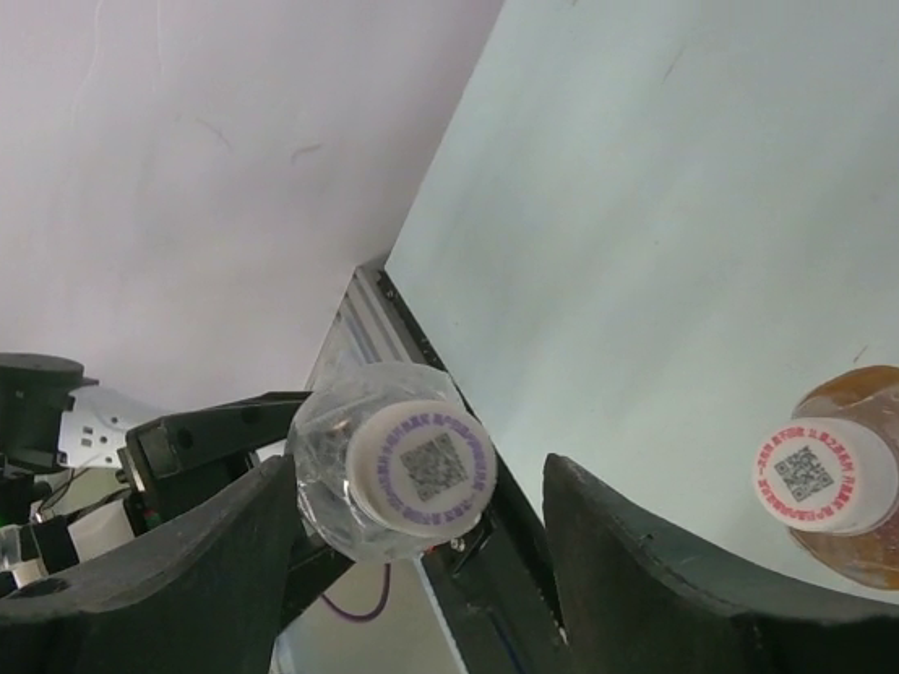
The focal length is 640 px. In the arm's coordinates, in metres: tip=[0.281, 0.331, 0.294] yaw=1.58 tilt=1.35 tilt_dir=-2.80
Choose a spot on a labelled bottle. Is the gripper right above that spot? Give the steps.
Labelled bottle: pixel (844, 475)
Going straight down, the gripper lands at: (419, 465)
Gap right in the picture ≈ 0.052 m
Gap up in the picture ≈ -0.002 m
Picture right, in the arm's axes = (cos(yaw), sin(yaw)) = (cos(1.58), sin(1.58)) = (-0.009, 1.000)
Picture up, in the arm's axes = (-sin(yaw), cos(yaw)) = (-1.000, -0.009)
Move = gap right × picture right + gap up × picture up = 0.052 × (-0.009, 1.000) + (-0.002) × (-1.000, -0.009) = (0.002, 0.052) m
Goal = tip + move = (0.281, 0.331) + (0.002, 0.052) = (0.283, 0.383) m
Distance to move = √(0.002² + 0.052²) = 0.052 m
Lined up (within 0.02 m)? 0.052 ≥ 0.02, so no
